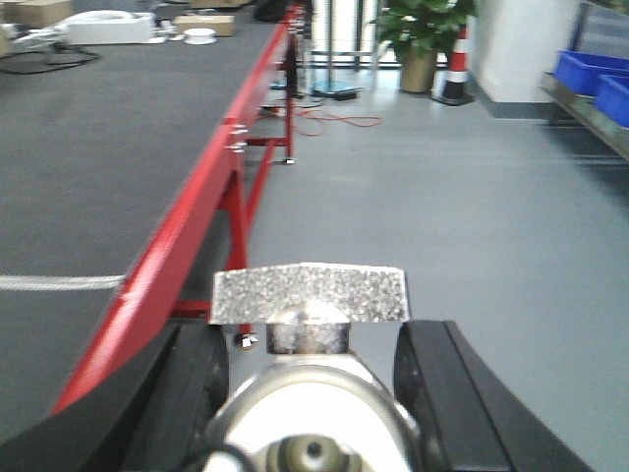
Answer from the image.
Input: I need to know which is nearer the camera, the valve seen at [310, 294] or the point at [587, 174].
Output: the valve seen at [310, 294]
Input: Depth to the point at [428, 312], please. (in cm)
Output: about 166.7cm
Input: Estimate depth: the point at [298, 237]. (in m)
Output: about 2.043m
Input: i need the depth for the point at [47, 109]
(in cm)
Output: about 127.3cm
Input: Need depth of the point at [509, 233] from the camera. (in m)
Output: about 2.072m
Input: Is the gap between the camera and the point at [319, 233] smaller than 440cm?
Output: yes
